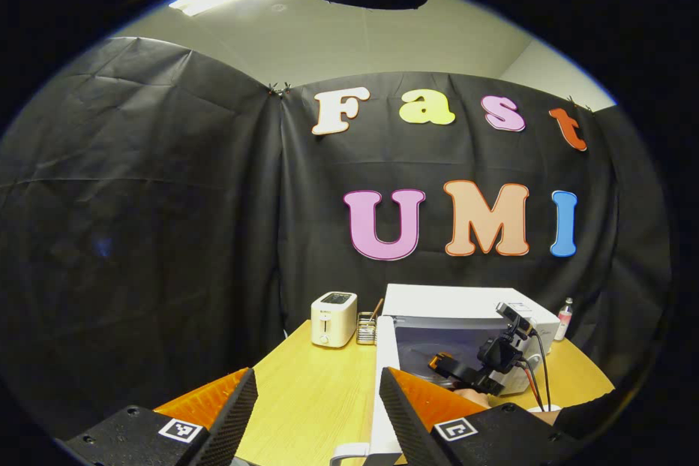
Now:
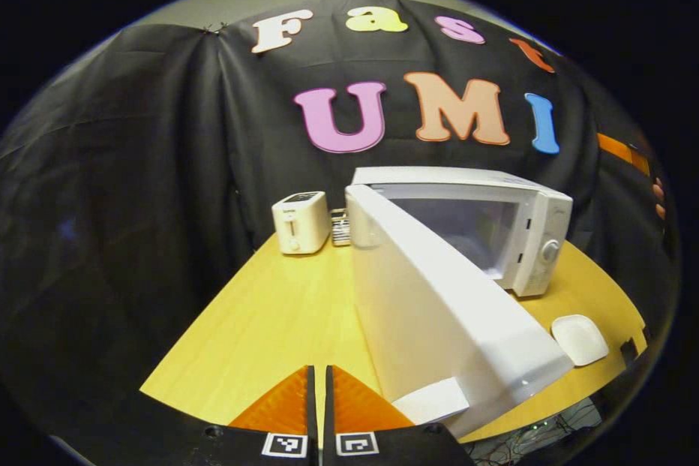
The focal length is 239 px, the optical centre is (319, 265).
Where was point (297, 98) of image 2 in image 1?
[346, 198]
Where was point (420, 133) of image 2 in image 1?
[448, 248]
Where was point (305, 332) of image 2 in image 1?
[322, 413]
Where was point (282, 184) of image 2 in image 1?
[320, 277]
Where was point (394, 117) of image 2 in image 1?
[428, 229]
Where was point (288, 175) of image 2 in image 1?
[327, 270]
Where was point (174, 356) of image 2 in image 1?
hidden
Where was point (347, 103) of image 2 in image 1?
[389, 210]
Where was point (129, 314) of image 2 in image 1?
[166, 364]
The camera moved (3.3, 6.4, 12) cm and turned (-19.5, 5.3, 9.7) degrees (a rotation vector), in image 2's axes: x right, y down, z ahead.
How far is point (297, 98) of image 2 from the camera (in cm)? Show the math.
In image 1: (346, 198)
Lens distortion: too large to triangulate
Depth by eye ~ 60.7 cm
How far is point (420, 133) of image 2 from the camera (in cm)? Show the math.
In image 1: (448, 248)
Lens distortion: too large to triangulate
Depth by eye ~ 60.1 cm
